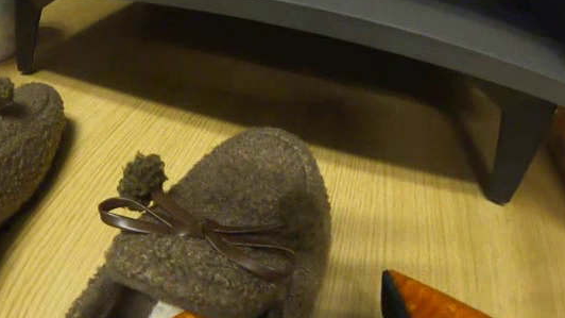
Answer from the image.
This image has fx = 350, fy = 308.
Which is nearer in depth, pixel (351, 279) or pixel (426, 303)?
Pixel (426, 303).
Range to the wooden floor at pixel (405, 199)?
21.6 centimetres from the camera.
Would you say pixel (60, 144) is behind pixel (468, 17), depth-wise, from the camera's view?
yes
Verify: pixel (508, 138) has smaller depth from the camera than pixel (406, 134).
yes
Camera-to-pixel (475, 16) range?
Its depth is about 18.5 centimetres.
